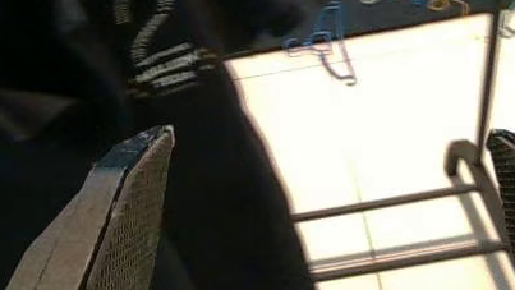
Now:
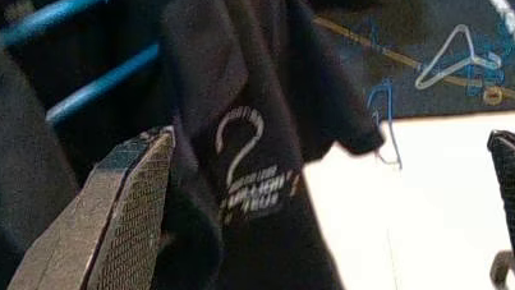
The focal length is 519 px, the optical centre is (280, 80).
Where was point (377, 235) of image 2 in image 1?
[335, 145]
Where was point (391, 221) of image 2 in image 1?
[348, 131]
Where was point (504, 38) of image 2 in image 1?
out of view
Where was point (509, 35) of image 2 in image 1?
out of view
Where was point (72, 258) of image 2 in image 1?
on the gripper
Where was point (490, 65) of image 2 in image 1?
out of view
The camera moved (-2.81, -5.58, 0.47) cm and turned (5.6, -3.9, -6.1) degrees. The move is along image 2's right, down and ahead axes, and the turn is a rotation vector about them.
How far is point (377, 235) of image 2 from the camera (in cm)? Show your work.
Match in image 1: (335, 145)
Lens distortion: small
With the camera's turn undone = (335, 145) rotated by (-5.6, 3.9, 6.1) degrees = (362, 206)
Parallax in y = 206 - 235 = -29 px
Pixels from centre = 206 - 80 = 126 px
Depth = (focal length * move down - pixels from centre * move ahead) / parallax = (519 * (-5.58) - 126 * 0.47) / (-29) = (-2896.02 - 59.22) / (-29) = -2955.24 / (-29) = 101.9 cm
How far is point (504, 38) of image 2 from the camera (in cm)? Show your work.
Match in image 1: out of view, so can't triangulate
Estimated depth ~ 140.3 cm
